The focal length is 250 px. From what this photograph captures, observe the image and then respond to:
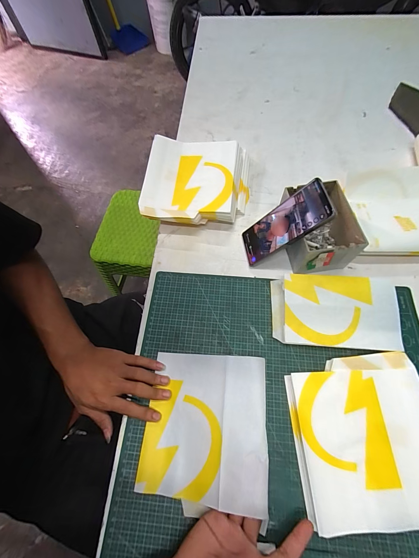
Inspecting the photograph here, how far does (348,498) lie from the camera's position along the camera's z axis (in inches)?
11.70

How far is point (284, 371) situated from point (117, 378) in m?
0.249

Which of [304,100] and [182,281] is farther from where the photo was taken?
[304,100]

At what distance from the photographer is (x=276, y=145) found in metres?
0.608

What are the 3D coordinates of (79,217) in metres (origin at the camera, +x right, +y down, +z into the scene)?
(-0.784, -0.368, 1.487)

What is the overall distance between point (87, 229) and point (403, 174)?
1.456 metres

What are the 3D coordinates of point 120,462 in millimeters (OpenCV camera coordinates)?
(-120, 248, 333)

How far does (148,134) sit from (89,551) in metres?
2.026

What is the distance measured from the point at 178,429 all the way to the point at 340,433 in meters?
0.216

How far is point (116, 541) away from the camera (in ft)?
0.980

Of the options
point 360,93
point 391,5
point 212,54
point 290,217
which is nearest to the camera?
point 290,217

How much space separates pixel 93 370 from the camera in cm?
36.7

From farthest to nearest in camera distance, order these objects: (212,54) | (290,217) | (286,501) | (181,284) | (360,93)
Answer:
(212,54) → (360,93) → (181,284) → (290,217) → (286,501)

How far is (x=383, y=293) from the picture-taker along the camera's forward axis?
1.312ft

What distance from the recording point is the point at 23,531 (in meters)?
0.818

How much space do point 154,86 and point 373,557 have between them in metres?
3.039

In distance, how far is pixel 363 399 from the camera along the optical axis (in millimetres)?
341

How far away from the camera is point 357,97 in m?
0.679

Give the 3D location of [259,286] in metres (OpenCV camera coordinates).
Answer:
(0.090, 0.013, 0.440)

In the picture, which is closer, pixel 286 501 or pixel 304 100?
pixel 286 501

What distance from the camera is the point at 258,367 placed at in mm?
339

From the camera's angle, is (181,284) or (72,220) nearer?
(181,284)

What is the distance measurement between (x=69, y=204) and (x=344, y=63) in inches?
60.57
